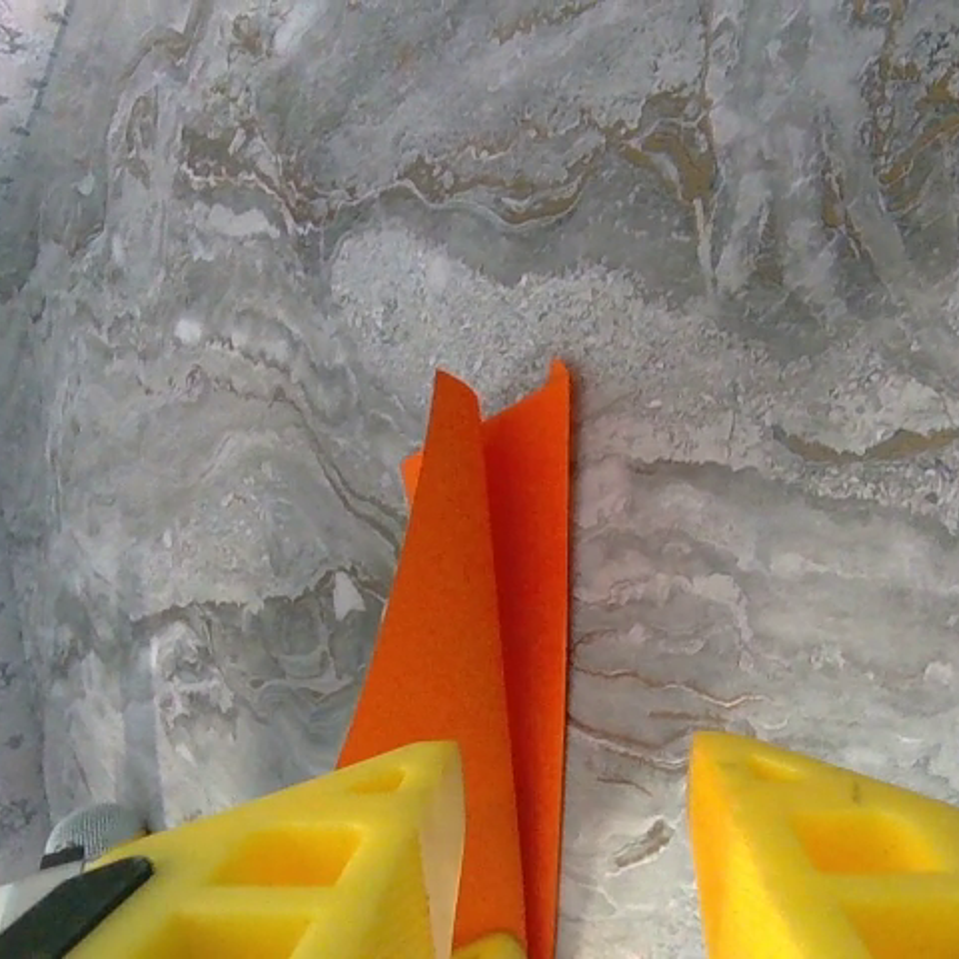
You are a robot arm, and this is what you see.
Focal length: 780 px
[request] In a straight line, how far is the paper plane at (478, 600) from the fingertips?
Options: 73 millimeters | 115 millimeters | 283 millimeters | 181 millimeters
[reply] 115 millimeters
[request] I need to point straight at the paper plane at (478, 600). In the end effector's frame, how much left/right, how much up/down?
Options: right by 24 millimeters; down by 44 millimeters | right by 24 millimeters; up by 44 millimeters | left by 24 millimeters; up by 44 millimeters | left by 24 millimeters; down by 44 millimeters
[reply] left by 24 millimeters; down by 44 millimeters
